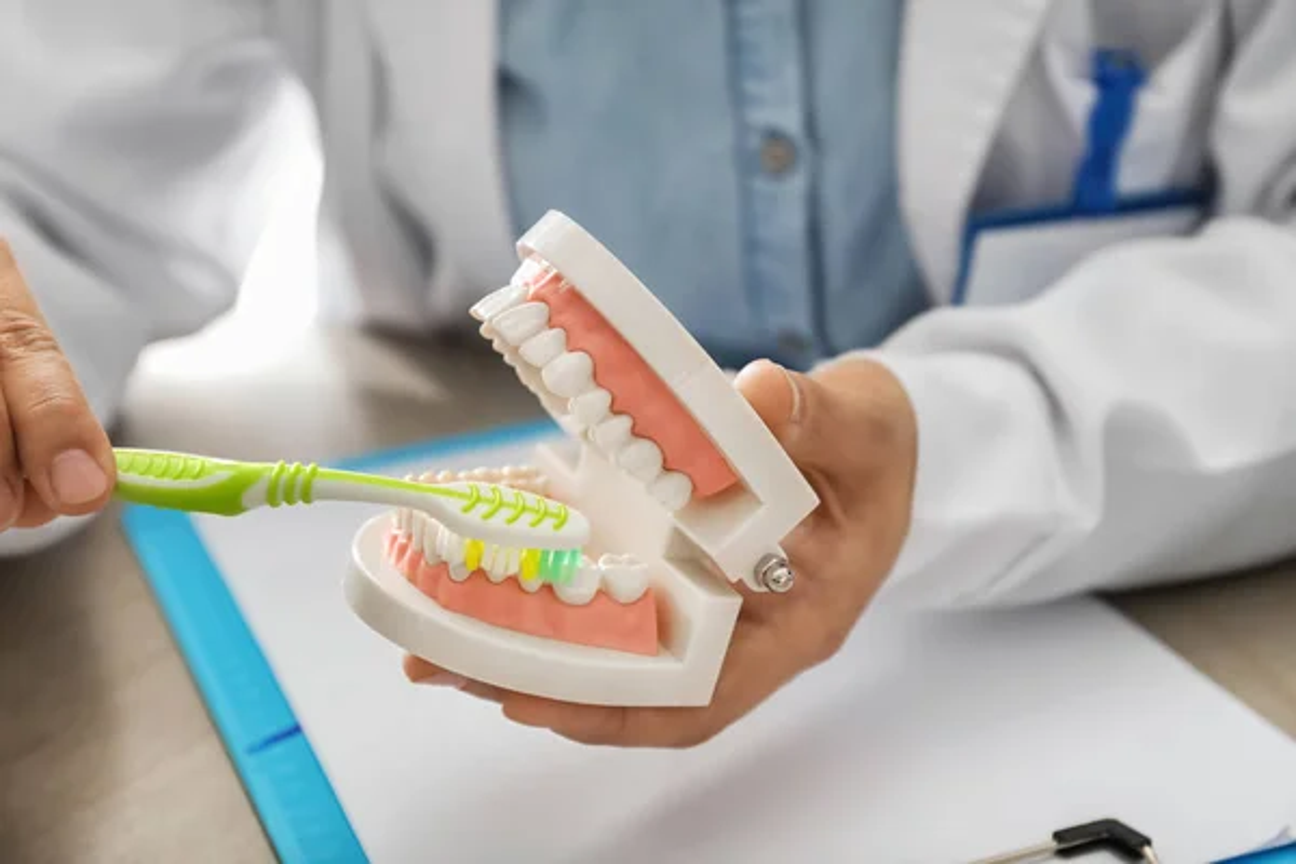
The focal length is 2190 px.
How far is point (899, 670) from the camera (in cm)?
70.7
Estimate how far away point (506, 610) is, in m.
0.58
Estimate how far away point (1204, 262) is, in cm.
77.9
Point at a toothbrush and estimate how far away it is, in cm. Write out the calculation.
Pixel: (314, 482)
Edges: (119, 465), (586, 534)
Apparent span = sqrt((586 - 119)**2 + (534 - 465)**2) = 472 px
Real span ~ 12.0 cm
Distance from the camera = focal length * real span / apparent span = 2190 * 12.0 / 472 = 55.7 cm
